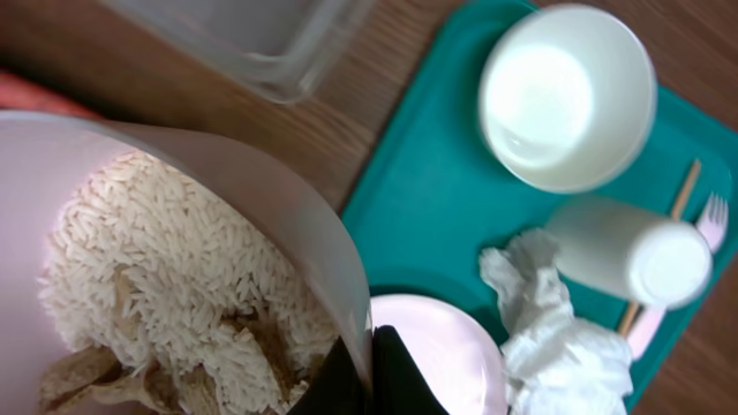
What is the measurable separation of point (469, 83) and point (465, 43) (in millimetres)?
29

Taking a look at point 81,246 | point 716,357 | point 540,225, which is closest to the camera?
point 81,246

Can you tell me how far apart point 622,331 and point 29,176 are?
399 mm

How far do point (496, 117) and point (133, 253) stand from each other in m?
0.245

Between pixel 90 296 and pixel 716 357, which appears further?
pixel 716 357

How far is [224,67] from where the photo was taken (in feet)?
0.894

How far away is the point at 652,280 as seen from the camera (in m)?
0.231

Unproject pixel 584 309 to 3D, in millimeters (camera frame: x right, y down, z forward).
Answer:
(187, 88, 324)

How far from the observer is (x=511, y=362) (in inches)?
10.40

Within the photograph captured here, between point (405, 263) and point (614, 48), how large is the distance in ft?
0.696

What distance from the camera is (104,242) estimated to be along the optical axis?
91 millimetres

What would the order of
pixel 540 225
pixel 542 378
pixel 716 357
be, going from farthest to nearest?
pixel 716 357 > pixel 540 225 > pixel 542 378

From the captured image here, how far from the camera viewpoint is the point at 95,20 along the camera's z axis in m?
0.261

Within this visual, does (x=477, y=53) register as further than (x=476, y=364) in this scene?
No

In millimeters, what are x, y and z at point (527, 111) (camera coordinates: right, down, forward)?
(119, -73, 281)

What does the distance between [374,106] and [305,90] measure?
0.053m

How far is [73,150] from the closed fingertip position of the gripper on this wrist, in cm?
8.1

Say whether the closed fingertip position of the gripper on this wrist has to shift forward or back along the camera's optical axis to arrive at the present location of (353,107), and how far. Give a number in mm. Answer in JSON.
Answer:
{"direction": "forward", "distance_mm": 189}

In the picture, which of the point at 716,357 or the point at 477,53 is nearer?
the point at 477,53

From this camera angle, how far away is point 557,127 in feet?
0.942

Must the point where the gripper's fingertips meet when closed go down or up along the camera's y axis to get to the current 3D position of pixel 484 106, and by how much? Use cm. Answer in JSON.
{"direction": "up", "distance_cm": 10.0}

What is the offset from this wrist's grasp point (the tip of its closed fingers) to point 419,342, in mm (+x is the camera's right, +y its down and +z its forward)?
(42, 79, 218)

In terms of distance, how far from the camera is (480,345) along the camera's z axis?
0.309 metres

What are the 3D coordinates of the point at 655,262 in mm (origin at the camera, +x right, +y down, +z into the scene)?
(176, 33, 228)

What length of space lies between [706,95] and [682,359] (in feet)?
0.773

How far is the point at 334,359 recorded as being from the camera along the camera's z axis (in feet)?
0.238

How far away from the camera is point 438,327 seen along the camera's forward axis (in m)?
0.311
